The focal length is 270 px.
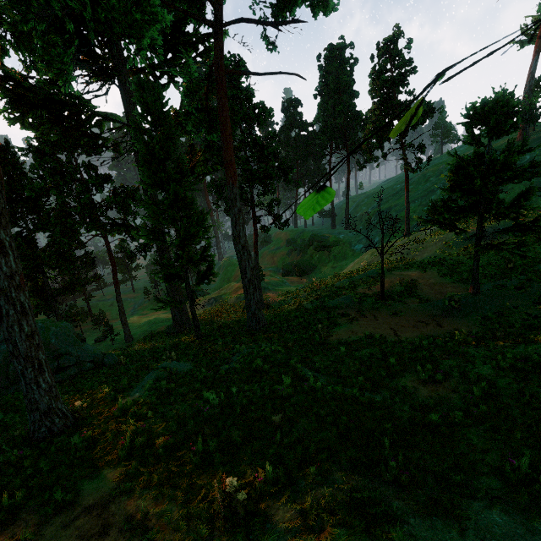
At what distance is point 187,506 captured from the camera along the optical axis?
185 inches

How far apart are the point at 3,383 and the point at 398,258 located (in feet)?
97.5

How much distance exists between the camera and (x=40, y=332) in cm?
1623

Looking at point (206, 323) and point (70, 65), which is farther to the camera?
point (206, 323)

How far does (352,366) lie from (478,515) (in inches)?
238

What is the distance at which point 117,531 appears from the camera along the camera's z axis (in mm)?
4719

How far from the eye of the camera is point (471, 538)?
11.5 ft

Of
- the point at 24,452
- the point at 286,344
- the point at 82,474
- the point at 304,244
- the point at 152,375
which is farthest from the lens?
the point at 304,244

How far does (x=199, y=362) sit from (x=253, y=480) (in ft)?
29.9

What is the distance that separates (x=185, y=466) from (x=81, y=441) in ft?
12.3

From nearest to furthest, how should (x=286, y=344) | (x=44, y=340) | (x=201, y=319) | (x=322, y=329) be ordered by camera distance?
1. (x=286, y=344)
2. (x=322, y=329)
3. (x=44, y=340)
4. (x=201, y=319)

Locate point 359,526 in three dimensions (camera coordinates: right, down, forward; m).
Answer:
(1.15, 3.31, 3.50)

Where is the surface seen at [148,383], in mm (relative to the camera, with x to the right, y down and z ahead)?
(-4643, 4289, 10281)

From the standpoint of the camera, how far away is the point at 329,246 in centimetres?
5419

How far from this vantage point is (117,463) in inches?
249

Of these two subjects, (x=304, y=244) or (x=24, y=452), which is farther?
(x=304, y=244)

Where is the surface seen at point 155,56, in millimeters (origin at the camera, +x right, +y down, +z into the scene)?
(-3930, -7352, 9281)

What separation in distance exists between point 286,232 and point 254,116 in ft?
154

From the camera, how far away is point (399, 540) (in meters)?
3.29

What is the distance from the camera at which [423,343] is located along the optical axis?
10719 mm

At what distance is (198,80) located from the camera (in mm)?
16016

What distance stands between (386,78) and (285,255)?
3877 centimetres

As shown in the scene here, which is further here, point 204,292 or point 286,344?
point 204,292
